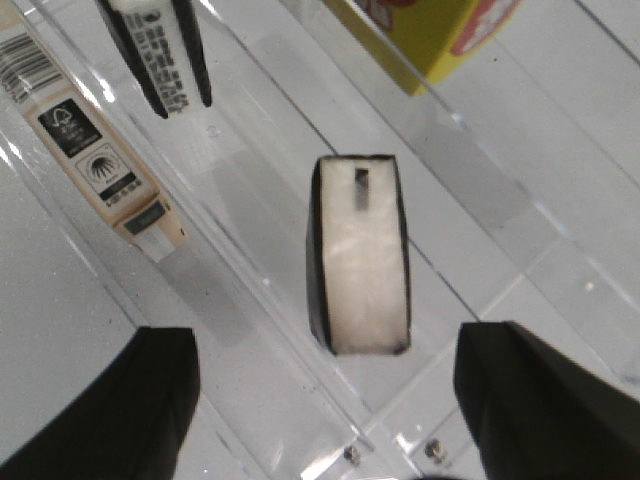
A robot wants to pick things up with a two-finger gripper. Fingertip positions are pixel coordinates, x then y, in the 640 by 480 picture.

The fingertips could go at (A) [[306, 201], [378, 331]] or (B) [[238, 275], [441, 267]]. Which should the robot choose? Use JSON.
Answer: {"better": "B", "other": "too_narrow"}

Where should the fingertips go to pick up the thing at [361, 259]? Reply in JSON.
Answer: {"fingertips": [[266, 265], [413, 264]]}

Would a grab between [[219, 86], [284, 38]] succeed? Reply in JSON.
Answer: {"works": true}

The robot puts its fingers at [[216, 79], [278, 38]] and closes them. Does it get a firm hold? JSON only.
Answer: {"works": true}

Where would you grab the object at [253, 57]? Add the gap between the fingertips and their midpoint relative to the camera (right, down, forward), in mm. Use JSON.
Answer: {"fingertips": [[234, 74], [268, 49]], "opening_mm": 28, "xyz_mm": [-40, -103, 306]}

